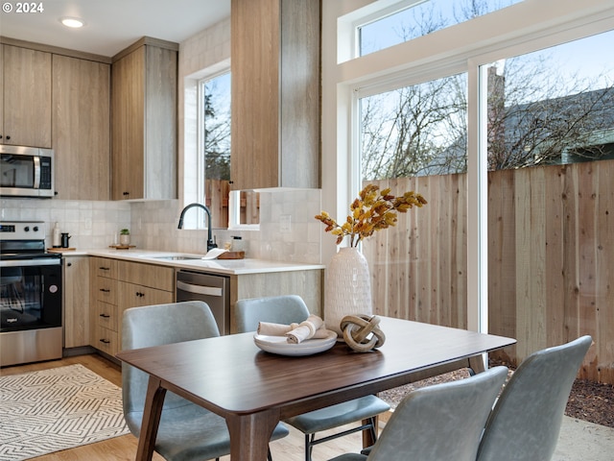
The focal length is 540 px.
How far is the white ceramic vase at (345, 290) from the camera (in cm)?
175.8
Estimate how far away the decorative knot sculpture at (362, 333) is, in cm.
165.1
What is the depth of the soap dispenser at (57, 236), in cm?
512.9
